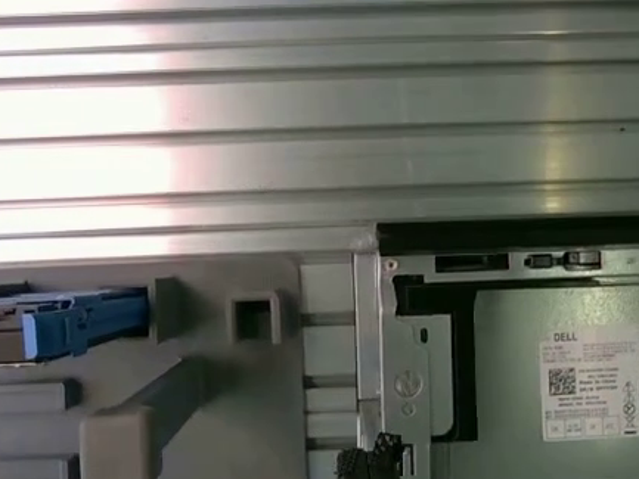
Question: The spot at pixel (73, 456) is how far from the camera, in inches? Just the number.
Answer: 14.2

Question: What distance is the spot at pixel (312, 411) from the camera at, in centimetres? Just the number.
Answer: 37.1

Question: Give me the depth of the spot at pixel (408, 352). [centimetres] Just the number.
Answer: 20.2

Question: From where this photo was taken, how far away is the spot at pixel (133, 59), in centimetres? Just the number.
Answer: 37.8

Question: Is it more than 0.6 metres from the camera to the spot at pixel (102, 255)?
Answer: No.

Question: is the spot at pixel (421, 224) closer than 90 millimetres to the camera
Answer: No.

